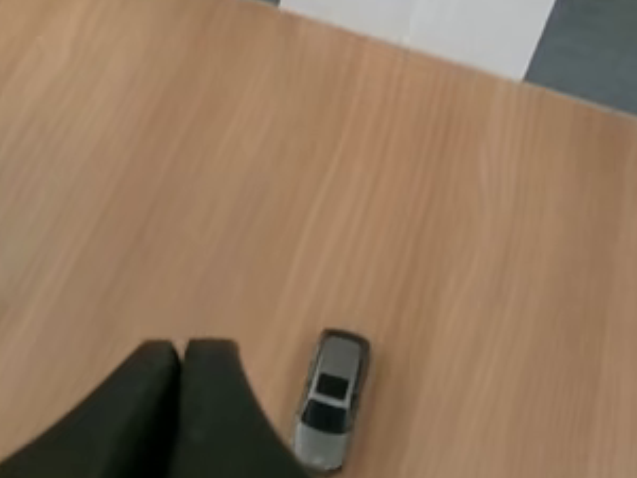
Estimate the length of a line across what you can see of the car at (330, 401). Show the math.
Actual size ~ 2.5 cm
Opposite edges: (303, 394), (357, 408)
Size in the image = sqrt((357 - 303)**2 + (408 - 394)**2) = 56 px
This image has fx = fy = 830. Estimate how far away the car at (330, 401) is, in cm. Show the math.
Depth = focal length * actual size / size in the image = 830 * 2.5 / 56 = 37.1 cm
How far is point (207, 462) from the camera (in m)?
0.08
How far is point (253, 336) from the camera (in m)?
0.41
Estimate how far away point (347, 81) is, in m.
0.49
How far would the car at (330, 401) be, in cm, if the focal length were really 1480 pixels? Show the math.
Depth = focal length * actual size / size in the image = 1480 * 2.5 / 56 = 66.1 cm
